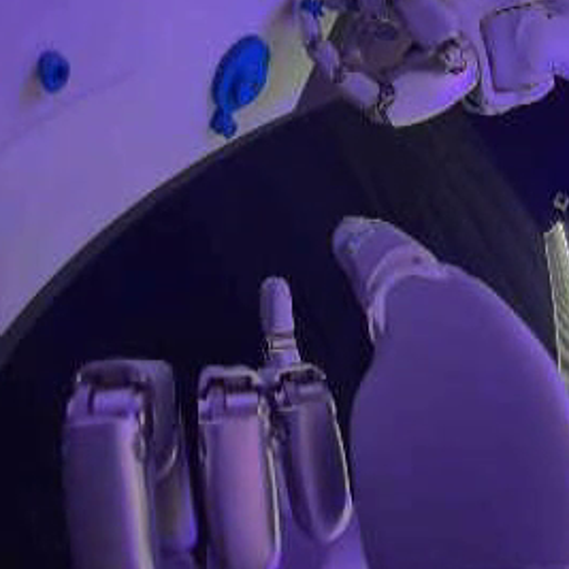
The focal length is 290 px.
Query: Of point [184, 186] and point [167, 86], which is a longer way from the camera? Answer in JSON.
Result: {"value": "point [184, 186]"}
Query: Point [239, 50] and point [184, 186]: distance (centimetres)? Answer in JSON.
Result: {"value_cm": 12.6}
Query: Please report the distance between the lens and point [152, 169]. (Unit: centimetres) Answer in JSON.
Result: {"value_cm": 24.1}
